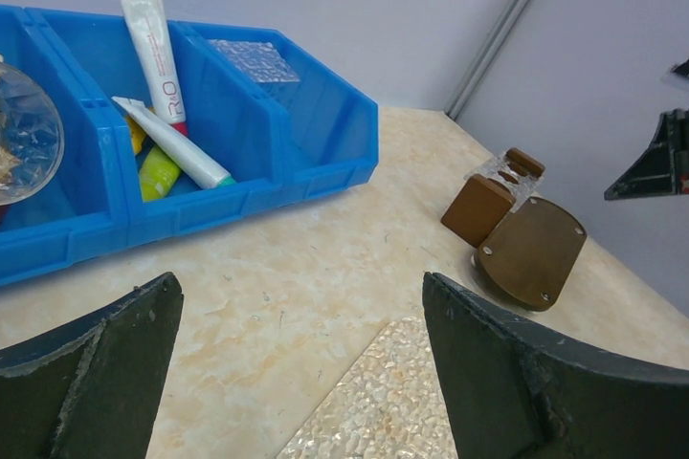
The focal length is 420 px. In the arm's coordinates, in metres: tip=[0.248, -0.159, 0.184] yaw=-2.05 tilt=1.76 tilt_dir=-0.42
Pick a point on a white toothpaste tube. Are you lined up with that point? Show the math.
White toothpaste tube: at (164, 71)
Going straight down, the gripper lands: below the picture
Error right in the picture ≈ -0.130 m
Error up in the picture ≈ 0.350 m
Picture right, in the arm's axes = (cos(yaw), sin(yaw)) = (cos(-2.05), sin(-2.05)) = (-0.461, -0.887)
Picture up, in the arm's axes = (-sin(yaw), cos(yaw)) = (0.887, -0.461)
Move = error right × picture right + error up × picture up = -0.130 × (-0.461, -0.887) + 0.350 × (0.887, -0.461) = (0.370, -0.046) m
Target = tip + move = (0.248, -0.159) + (0.370, -0.046) = (0.618, -0.205) m
Distance to move = √(0.370² + (-0.046)²) = 0.373 m
Lined up (within 0.02 m)? 0.373 ≥ 0.02, so no
